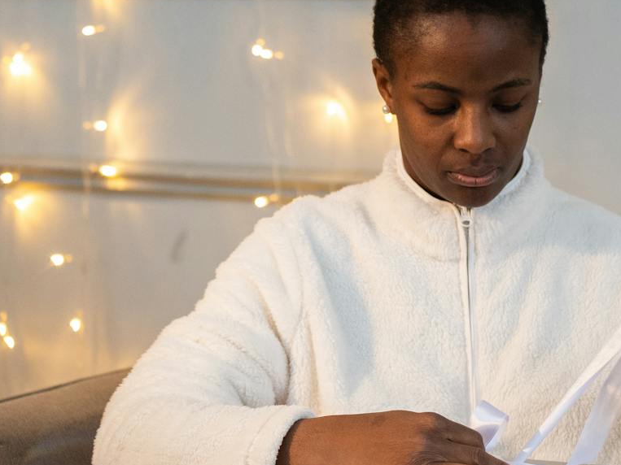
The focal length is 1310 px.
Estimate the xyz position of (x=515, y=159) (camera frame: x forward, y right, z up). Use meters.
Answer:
(1.21, 0.18, 0.06)

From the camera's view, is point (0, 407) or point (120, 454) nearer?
point (120, 454)

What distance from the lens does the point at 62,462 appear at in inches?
50.2

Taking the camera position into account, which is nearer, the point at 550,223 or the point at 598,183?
the point at 550,223

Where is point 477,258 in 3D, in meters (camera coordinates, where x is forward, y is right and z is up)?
(1.25, 0.15, -0.02)

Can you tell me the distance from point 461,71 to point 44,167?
111 cm

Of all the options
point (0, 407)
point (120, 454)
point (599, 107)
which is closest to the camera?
point (120, 454)

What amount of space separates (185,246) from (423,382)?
87cm

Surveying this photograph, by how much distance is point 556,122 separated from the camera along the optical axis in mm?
1819

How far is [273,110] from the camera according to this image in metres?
1.95

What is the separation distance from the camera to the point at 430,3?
113 centimetres

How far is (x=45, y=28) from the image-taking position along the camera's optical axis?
2.08m

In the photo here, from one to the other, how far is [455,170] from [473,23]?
13 centimetres

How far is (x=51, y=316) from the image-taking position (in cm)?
211

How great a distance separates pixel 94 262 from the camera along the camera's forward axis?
6.80 feet

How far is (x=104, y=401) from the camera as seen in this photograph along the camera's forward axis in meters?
1.39

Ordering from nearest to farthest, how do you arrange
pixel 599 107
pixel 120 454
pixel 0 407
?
pixel 120 454 → pixel 0 407 → pixel 599 107

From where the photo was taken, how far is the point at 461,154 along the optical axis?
45.7 inches

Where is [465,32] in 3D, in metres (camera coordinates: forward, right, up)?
(1.11, 0.12, 0.16)

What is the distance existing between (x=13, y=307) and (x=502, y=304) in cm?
111

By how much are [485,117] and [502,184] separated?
4.7 inches

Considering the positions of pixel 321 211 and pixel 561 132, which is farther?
pixel 561 132

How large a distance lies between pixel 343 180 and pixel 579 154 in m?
0.33
